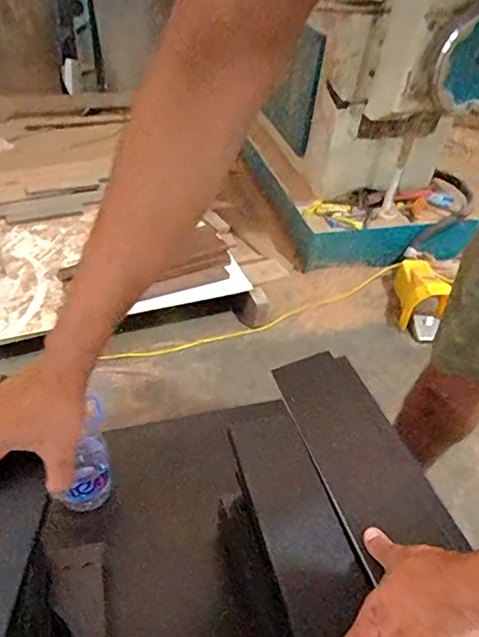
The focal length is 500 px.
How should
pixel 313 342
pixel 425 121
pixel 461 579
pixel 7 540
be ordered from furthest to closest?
pixel 425 121 > pixel 313 342 > pixel 7 540 > pixel 461 579

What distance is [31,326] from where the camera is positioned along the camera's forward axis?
1.265 metres

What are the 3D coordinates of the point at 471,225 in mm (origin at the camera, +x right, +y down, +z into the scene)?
(755, -293, 1820)

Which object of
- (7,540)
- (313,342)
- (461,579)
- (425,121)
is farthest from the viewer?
(425,121)

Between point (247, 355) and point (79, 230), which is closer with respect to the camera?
point (247, 355)

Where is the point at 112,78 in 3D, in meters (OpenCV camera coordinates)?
(-0.636, -1.168, 2.614)

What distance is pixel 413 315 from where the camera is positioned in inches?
59.62

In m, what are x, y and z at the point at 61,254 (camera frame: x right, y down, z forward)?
(-0.538, -0.189, 1.501)

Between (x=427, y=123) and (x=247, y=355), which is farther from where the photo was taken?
(x=427, y=123)

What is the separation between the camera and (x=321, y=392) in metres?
0.693

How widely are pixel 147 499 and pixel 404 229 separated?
1.267 meters

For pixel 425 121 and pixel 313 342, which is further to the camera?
pixel 425 121

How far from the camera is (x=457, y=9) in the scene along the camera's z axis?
1.347 metres

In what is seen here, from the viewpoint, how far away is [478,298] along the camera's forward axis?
64.8cm

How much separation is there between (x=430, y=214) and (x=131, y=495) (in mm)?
1372

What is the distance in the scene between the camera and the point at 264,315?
4.856 ft

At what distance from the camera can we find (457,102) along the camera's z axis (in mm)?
1444

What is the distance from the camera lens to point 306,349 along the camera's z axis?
147.2cm

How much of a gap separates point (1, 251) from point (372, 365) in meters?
1.147

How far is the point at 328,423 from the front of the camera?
0.685 meters

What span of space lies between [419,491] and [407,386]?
830 millimetres

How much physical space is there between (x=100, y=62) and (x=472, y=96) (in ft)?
5.735

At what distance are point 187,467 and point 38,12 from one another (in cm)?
229.4
